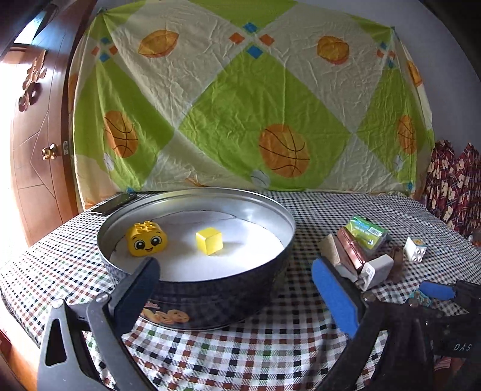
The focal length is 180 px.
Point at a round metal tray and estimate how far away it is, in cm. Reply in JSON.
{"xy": [212, 303], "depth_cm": 13.3}
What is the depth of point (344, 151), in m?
0.49
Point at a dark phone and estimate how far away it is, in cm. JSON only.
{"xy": [121, 198], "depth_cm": 49.5}
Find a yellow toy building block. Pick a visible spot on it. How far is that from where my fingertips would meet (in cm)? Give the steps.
Where the fingertips would meet: pixel (234, 253), depth: about 13.1 cm
Yellow toy building block: pixel (209, 238), depth: about 25.2 cm
Ahead = object depth - fingertip depth = 25.2 - 13.1 = 12.1 cm
Right of the fingertips: about -3.5 cm
Down from the fingertips: about 1.1 cm
Total distance = sqrt(ahead^2 + right^2 + down^2) = sqrt(12.1^2 + (-3.5)^2 + 1.1^2) = 12.6 cm
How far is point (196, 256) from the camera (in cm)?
25.3
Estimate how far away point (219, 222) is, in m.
0.36
